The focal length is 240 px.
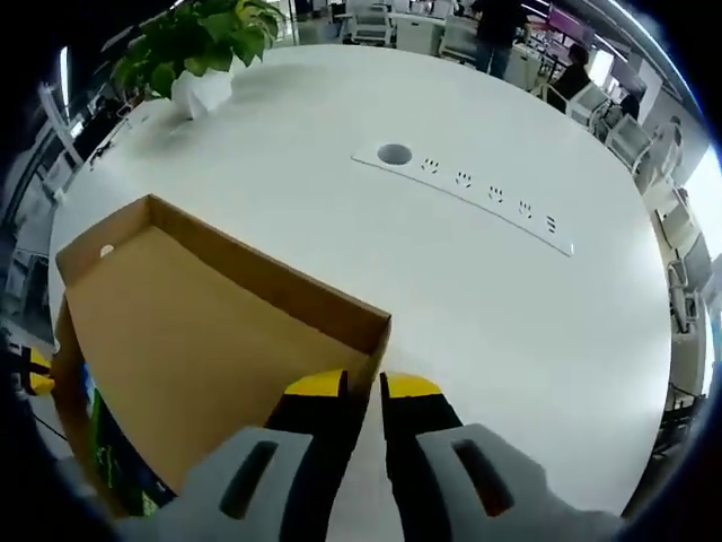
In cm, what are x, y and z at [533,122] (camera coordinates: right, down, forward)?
(37.4, -31.5, 34.5)

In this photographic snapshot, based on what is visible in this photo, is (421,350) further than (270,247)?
No

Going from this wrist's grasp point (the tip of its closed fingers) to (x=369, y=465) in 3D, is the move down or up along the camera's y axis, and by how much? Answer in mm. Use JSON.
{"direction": "down", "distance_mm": 94}

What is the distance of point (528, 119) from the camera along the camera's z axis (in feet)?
1.147

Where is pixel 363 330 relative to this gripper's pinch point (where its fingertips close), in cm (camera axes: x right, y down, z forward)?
(-1.0, -1.6, 1.8)

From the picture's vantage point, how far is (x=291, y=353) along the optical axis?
15.3cm

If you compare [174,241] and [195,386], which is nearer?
[195,386]

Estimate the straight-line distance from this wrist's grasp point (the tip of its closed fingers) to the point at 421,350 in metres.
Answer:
0.057

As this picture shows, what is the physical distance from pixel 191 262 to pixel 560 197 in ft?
1.536

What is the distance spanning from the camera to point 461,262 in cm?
20.3

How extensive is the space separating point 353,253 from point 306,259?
0.042 m

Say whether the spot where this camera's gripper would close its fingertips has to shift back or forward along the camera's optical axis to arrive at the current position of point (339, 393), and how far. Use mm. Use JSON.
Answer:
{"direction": "back", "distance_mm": 43}

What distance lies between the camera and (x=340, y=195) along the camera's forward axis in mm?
236

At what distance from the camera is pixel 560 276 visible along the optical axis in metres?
0.195

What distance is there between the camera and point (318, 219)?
0.734ft

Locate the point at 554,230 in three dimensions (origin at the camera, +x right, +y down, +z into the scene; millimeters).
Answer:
(239, -45, 221)

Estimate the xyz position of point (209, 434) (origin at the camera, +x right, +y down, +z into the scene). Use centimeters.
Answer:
(-11.2, 12.3, 11.4)

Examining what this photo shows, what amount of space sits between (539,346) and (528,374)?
30mm

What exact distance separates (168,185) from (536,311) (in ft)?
1.660

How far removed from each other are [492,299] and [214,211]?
306 millimetres

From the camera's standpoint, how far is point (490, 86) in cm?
41.8

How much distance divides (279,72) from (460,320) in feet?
2.224

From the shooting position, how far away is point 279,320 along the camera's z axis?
0.165 m

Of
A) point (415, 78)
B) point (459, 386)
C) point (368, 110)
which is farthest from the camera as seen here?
point (415, 78)

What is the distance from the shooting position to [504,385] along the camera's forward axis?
6.08 inches

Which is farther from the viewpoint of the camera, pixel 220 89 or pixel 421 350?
pixel 220 89

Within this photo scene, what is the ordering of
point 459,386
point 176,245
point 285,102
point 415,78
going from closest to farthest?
point 459,386, point 176,245, point 285,102, point 415,78
